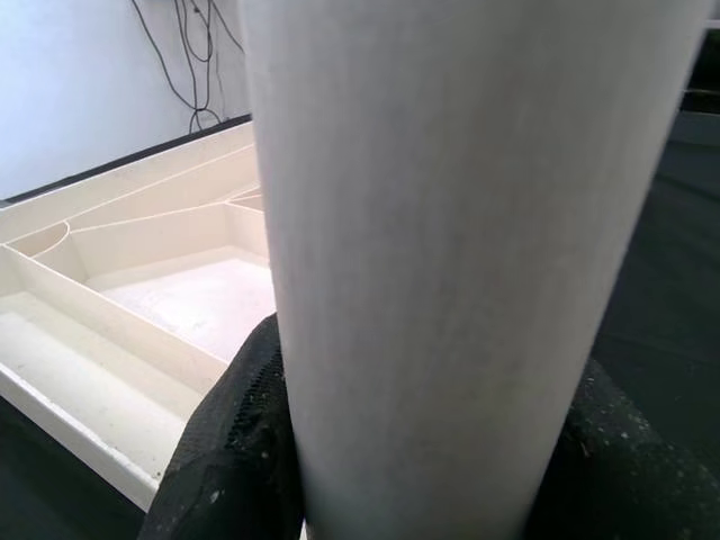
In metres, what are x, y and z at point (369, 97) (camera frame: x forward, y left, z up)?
(0.043, -0.001, 0.016)

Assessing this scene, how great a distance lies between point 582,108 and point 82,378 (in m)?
0.228

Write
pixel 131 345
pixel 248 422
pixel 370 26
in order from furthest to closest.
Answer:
1. pixel 131 345
2. pixel 248 422
3. pixel 370 26

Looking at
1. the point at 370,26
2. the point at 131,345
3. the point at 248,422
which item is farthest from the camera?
the point at 131,345

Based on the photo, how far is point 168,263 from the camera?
11.32 inches

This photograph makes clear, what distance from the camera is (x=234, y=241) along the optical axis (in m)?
0.302

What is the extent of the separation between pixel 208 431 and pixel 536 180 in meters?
0.051

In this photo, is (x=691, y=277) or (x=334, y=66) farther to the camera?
(x=691, y=277)

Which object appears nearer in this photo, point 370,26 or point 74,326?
point 370,26

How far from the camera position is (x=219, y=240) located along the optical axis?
0.302 meters

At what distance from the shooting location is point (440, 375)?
55mm

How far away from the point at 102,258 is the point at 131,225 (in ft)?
0.086

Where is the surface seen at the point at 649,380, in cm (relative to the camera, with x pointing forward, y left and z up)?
(21.3, -13.6, -5.4)

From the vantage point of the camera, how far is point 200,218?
11.85 inches

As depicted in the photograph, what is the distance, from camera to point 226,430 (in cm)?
6.0

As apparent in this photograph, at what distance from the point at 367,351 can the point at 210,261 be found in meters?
0.254

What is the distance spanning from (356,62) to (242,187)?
0.355m

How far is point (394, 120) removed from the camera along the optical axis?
4.3 cm

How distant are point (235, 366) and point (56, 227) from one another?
261 millimetres

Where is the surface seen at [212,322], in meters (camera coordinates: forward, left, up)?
(0.241, 0.079, -0.030)

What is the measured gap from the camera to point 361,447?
0.181 ft

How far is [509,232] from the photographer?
47mm

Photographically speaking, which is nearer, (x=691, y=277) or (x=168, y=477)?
(x=168, y=477)
